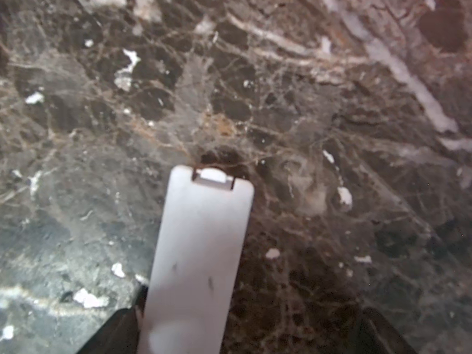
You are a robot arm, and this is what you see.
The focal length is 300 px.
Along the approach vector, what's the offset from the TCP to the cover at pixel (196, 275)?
Still 0.2 in.
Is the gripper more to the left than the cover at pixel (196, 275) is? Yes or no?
No
